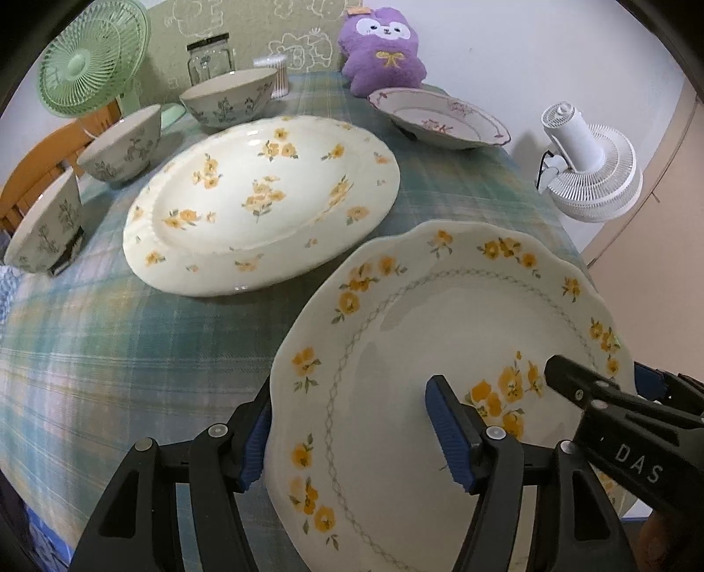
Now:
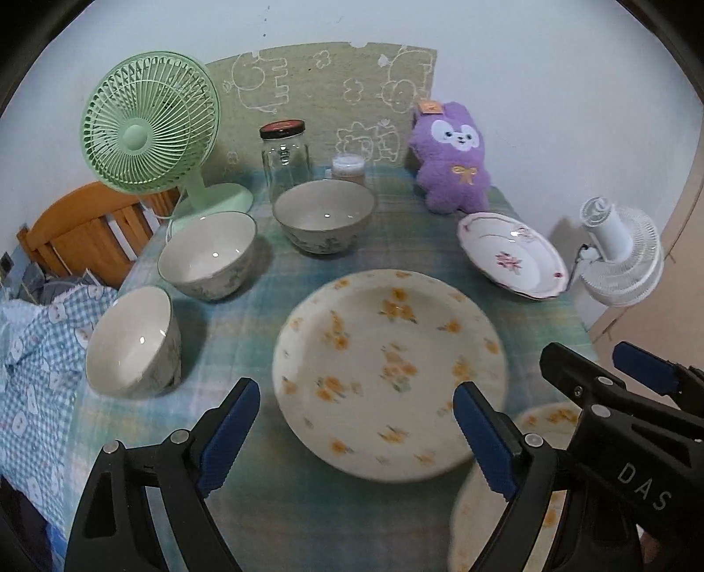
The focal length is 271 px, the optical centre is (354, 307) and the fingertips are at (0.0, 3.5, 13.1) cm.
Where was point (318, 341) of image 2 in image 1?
[185, 181]
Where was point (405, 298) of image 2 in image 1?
[287, 136]
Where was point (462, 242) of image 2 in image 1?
[377, 105]
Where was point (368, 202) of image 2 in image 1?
[271, 75]
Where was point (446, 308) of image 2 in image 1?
[331, 137]
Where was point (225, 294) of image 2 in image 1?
[129, 173]
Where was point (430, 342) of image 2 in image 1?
[309, 170]
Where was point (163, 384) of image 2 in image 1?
[57, 250]
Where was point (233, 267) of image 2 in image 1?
[130, 137]
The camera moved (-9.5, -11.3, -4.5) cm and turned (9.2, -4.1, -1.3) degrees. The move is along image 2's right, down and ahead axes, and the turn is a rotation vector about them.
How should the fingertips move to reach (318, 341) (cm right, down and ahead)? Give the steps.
In image 1: (185, 181)
Lens distortion: too large to triangulate
Depth by eye ≈ 24.9 cm
Right of the camera = (x - centre x) · depth / focal length = (318 - 354) · 24.9 / 271 = -3.3 cm
Down from the camera = (y - centre y) · depth / focal length = (341 - 307) · 24.9 / 271 = 3.1 cm
From the fingertips = (right, down, depth) - fingertips = (-3.3, 3.1, 24.9) - (0.0, 3.5, 13.1) = (-3.3, -0.4, 11.8) cm
Between the fingers? no
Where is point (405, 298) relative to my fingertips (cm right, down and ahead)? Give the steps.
In image 1: (287, 136)
Lens distortion: too large to triangulate
Depth by eye ≈ 27.9 cm
Right of the camera = (x - centre x) · depth / focal length = (405 - 354) · 27.9 / 271 = 5.3 cm
Down from the camera = (y - centre y) · depth / focal length = (298 - 307) · 27.9 / 271 = -0.9 cm
From the fingertips = (right, down, depth) - fingertips = (5.3, -0.9, 27.9) - (0.0, 3.5, 13.1) = (5.3, -4.4, 14.8) cm
Between the fingers? no
